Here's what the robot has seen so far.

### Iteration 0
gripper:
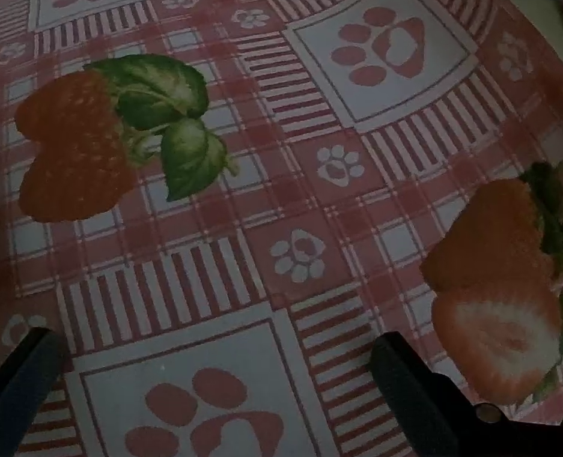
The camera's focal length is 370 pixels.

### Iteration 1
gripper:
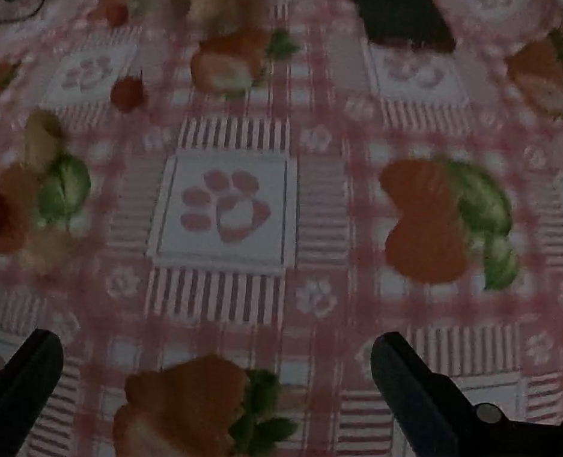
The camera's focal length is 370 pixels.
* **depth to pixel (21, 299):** 16.8 cm
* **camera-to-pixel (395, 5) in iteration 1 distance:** 26.7 cm
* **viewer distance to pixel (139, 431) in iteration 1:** 14.1 cm
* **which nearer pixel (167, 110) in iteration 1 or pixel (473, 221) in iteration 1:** Pixel (473, 221) in iteration 1
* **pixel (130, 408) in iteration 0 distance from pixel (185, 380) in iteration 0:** 2.0 cm
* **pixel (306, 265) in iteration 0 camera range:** 12.4 cm
